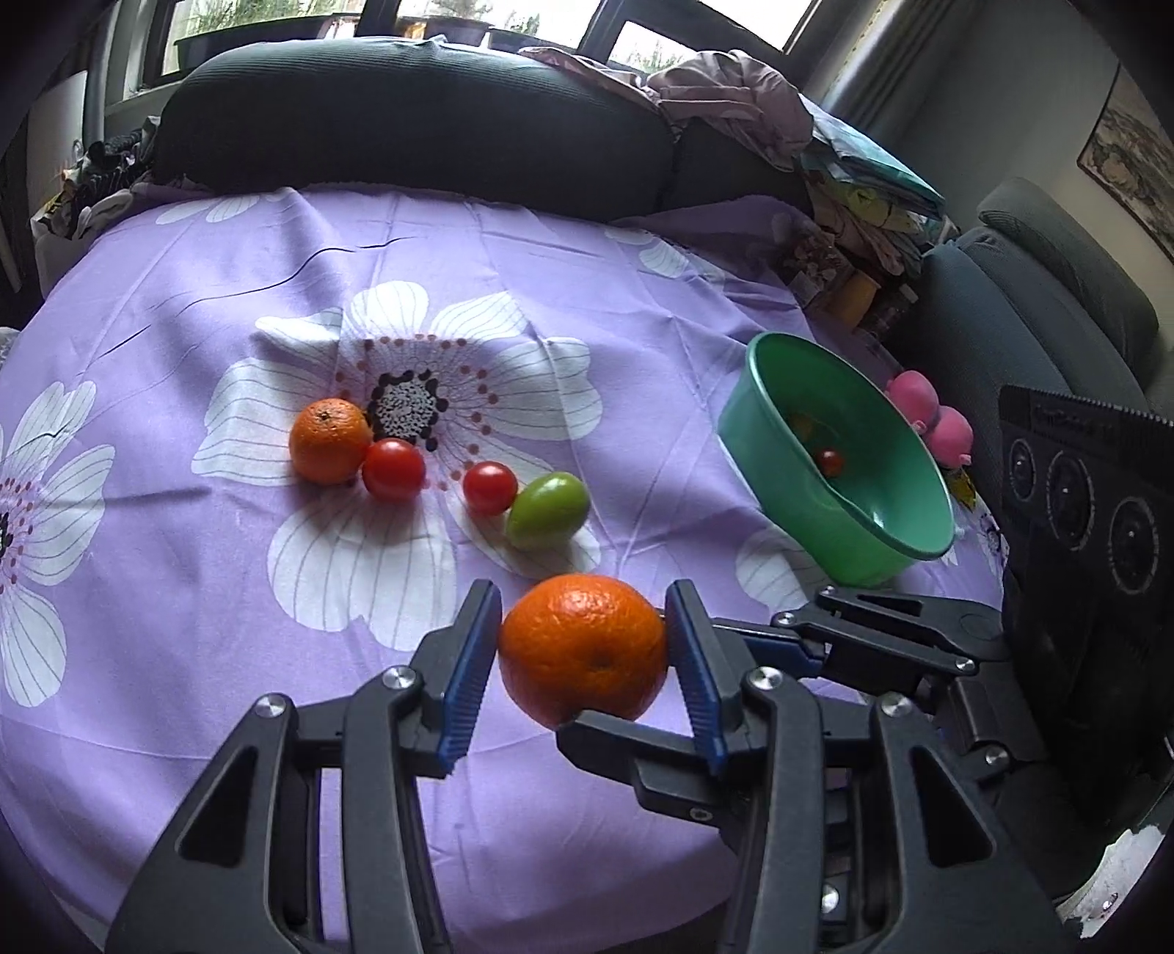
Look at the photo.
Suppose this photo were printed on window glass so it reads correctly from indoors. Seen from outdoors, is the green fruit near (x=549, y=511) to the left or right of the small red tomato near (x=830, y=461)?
Right

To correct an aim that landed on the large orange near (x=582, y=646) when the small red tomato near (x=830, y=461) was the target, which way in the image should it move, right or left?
Right

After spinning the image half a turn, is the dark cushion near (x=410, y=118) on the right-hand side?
Yes

